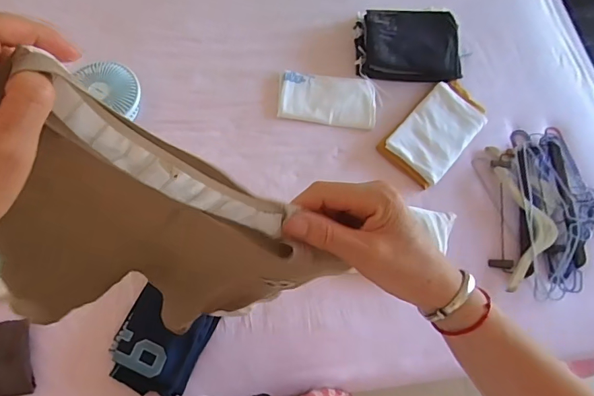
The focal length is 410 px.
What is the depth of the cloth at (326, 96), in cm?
104.6
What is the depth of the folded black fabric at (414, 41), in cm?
107.7
